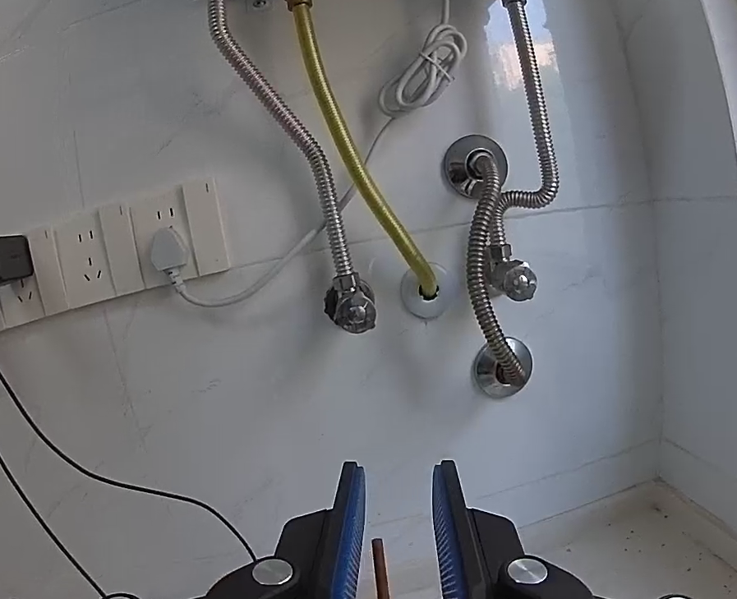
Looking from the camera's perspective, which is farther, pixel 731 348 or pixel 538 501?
pixel 538 501

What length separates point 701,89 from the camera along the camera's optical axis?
1.266 feet

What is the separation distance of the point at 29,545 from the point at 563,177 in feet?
2.444

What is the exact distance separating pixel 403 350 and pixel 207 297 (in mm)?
195

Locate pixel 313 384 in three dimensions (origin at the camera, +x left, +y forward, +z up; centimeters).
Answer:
(5.4, 48.1, -8.1)

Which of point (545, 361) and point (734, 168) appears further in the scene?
point (545, 361)

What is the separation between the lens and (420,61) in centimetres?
42.0

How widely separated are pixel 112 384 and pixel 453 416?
13.83 inches

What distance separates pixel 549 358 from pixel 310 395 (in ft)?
0.837

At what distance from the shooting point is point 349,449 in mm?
494

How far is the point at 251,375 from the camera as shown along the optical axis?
471 mm

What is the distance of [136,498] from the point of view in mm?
469

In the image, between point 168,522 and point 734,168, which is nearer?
point 734,168

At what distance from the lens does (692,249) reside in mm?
457

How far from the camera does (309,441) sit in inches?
19.14

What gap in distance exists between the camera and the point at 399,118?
45.7 cm

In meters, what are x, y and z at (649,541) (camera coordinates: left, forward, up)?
(-0.343, 0.493, -0.288)

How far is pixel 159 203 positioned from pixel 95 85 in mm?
147

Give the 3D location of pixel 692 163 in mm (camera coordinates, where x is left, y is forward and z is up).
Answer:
(-328, 430, 150)

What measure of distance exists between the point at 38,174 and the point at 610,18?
2.086ft

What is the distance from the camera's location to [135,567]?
476mm
